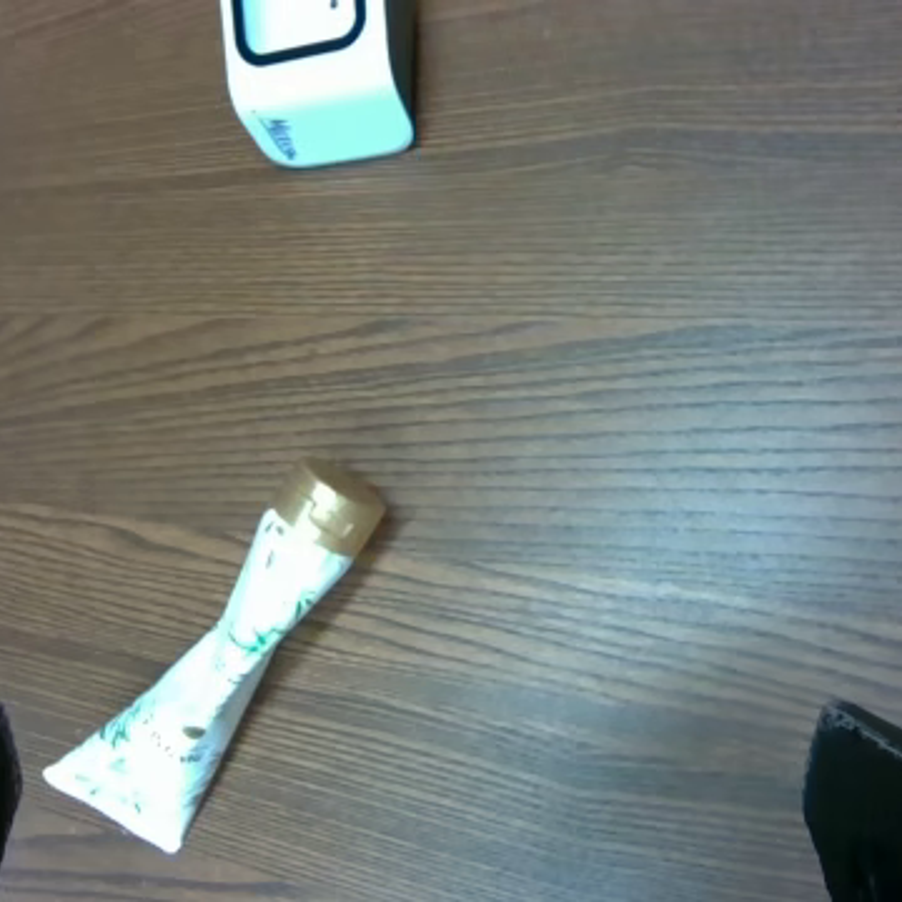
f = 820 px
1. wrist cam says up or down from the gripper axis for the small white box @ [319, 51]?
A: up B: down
A
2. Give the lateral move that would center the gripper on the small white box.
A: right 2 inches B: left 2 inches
B
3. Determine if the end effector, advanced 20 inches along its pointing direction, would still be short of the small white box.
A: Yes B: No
B
